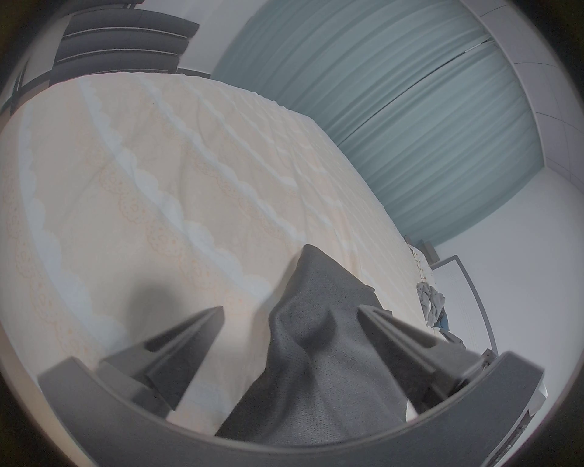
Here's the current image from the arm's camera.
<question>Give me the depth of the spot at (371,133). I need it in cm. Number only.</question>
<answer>114.8</answer>
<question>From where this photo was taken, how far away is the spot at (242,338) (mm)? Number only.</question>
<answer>81</answer>
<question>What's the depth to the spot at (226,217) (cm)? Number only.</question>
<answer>11.8</answer>
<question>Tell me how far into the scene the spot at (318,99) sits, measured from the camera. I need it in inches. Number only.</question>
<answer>43.9</answer>
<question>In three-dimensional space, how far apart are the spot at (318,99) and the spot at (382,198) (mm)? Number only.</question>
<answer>1136</answer>
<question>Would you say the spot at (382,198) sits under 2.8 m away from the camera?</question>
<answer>yes</answer>
